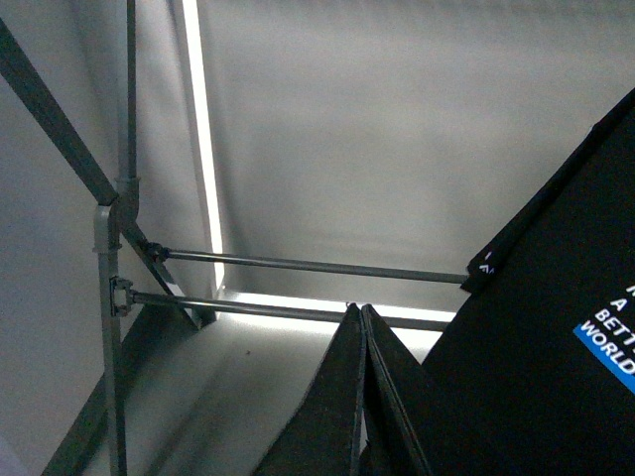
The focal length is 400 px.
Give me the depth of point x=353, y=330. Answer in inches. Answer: Its depth is about 3.4 inches.
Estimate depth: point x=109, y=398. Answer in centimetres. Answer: Roughly 104.0 centimetres.
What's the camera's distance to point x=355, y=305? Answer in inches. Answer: Looks like 3.9 inches.
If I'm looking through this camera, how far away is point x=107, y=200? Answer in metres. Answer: Close to 0.822 metres.
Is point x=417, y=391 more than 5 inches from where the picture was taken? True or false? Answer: false
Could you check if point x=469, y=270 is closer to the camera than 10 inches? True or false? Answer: false
